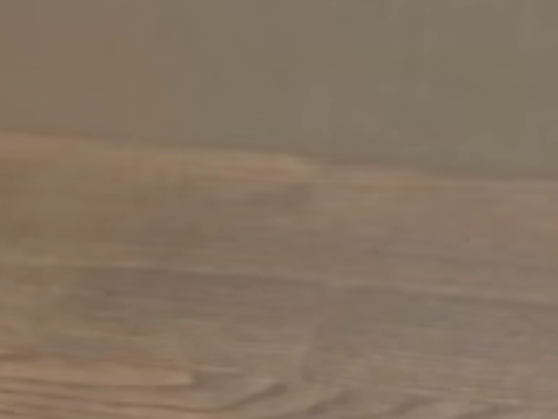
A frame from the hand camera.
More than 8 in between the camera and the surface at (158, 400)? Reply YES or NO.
YES

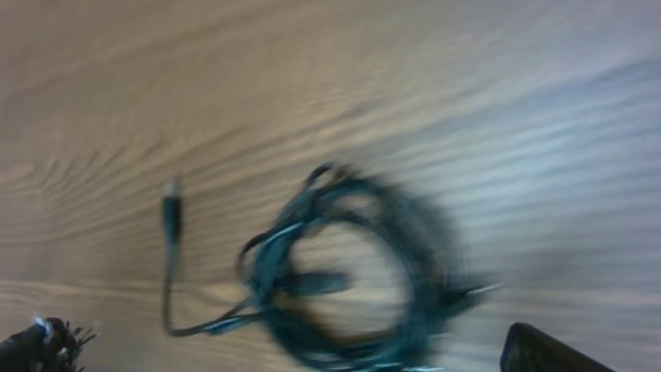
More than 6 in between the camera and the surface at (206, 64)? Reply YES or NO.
YES

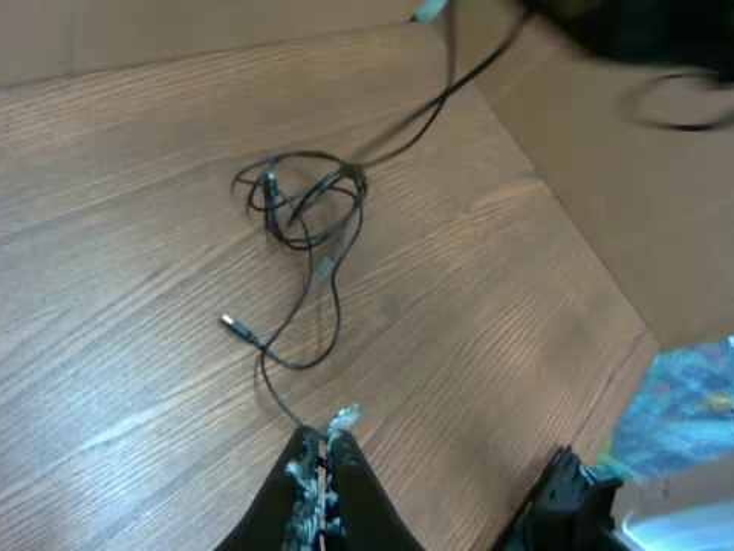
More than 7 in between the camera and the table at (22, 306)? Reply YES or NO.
YES

